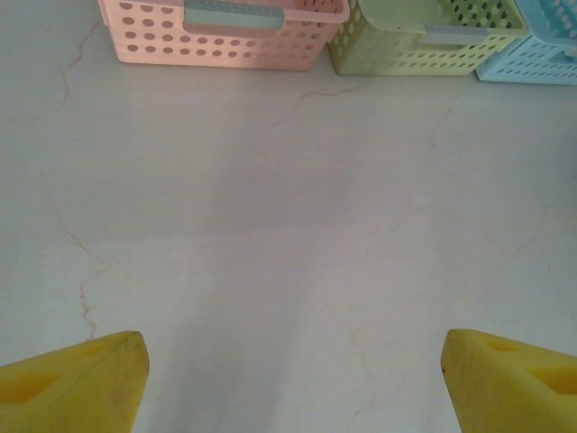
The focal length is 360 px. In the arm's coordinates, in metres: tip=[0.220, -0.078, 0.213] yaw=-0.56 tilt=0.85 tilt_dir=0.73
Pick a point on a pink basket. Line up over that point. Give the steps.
Pink basket: at (151, 32)
Going straight down, the gripper lands at: (218, 350)
Gap right in the image: about -0.075 m
Gap up in the image: about 0.244 m
Image right, in the arm's axes = (cos(yaw), sin(yaw)) = (cos(-0.56), sin(-0.56)) = (0.847, -0.531)
Image up, in the arm's axes = (-sin(yaw), cos(yaw)) = (0.531, 0.847)
Move = gap right * image right + gap up * image up = -0.075 * (0.847, -0.531) + 0.244 * (0.531, 0.847) = (0.066, 0.246) m
Goal = tip + move = (0.220, -0.078) + (0.066, 0.246) = (0.286, 0.168) m
Length of the move = sqrt(0.066^2 + 0.246^2) = 0.255 m
Lined up already (within 0.02 m)? 0.255 >= 0.02, so no
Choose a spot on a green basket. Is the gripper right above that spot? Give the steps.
Green basket: at (389, 36)
Going straight down, the gripper lands at: (218, 350)
Gap right in the image: about 0.137 m
Gap up in the image: about 0.278 m
Image right, in the arm's axes = (cos(yaw), sin(yaw)) = (cos(-0.56), sin(-0.56)) = (0.847, -0.531)
Image up, in the arm's axes = (-sin(yaw), cos(yaw)) = (0.531, 0.847)
Move = gap right * image right + gap up * image up = 0.137 * (0.847, -0.531) + 0.278 * (0.531, 0.847) = (0.264, 0.163) m
Goal = tip + move = (0.220, -0.078) + (0.264, 0.163) = (0.484, 0.085) m
Length of the move = sqrt(0.264^2 + 0.163^2) = 0.310 m
Lined up (within 0.02 m)? 0.310 >= 0.02, so no
